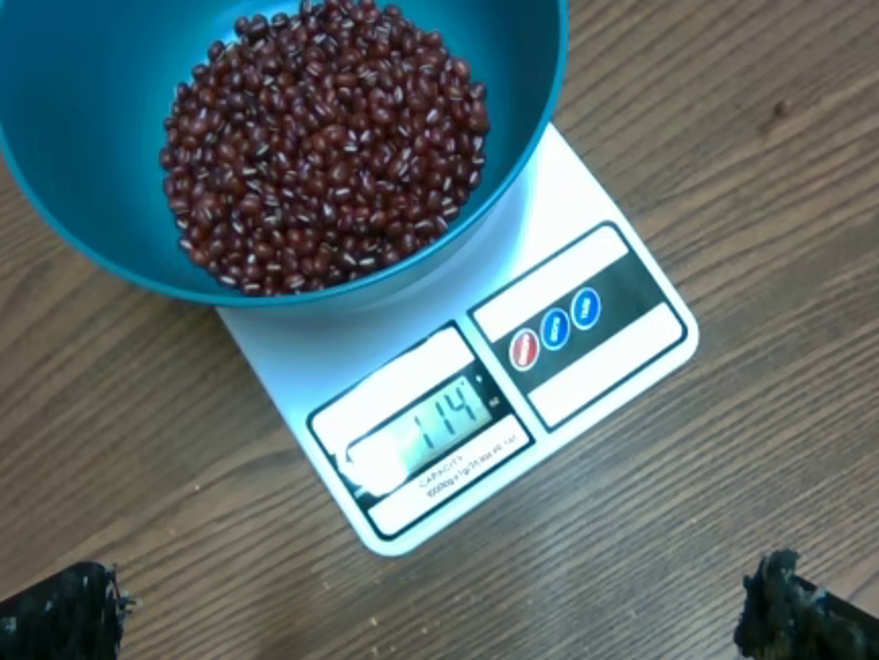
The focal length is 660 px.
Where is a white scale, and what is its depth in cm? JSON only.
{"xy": [432, 388], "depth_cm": 25.0}
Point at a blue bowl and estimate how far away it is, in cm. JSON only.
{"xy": [88, 58], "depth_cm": 21.9}
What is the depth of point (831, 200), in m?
0.279
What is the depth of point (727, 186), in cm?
28.2
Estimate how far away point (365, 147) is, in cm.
23.3
